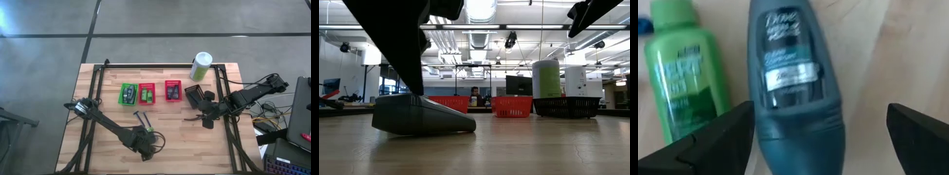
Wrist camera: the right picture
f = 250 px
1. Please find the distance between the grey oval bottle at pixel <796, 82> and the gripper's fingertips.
It measures 1.9 centimeters.
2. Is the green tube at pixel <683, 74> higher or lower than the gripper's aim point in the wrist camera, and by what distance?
Estimate: 0.9 centimeters up.
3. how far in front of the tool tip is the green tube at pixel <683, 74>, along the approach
Roughly 2.2 centimeters.
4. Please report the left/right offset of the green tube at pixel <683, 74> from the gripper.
Best guess: 6.9 centimeters to the left.
